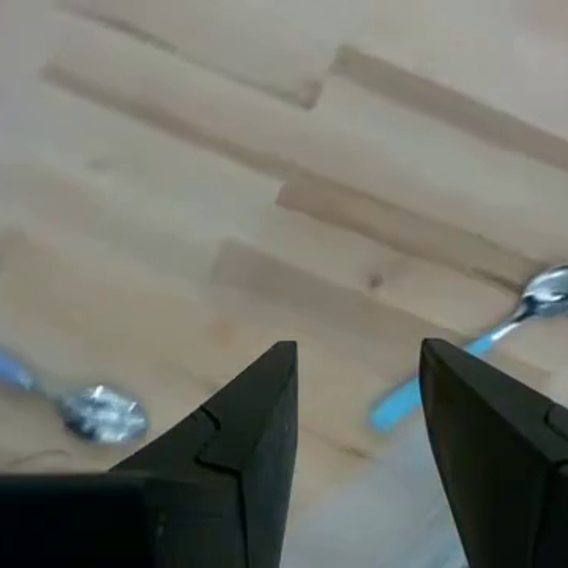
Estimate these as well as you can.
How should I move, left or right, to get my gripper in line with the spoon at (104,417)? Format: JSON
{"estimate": "left"}
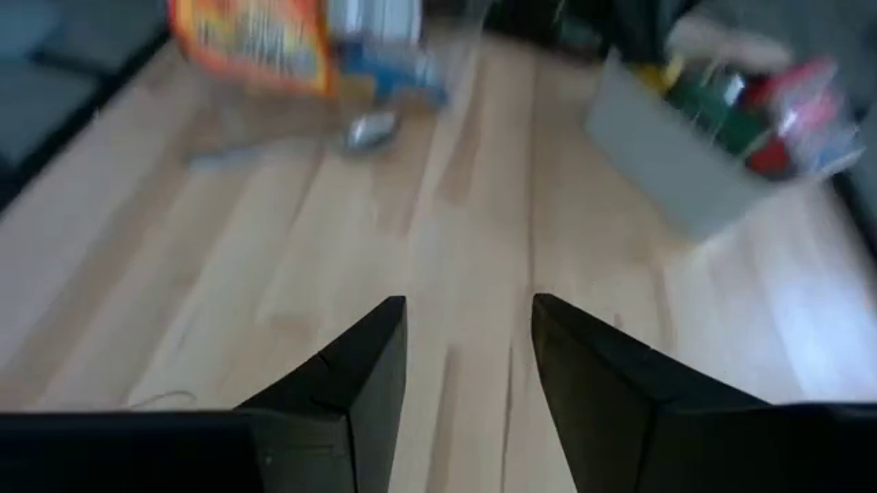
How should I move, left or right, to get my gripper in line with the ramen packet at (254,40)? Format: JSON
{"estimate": "left"}
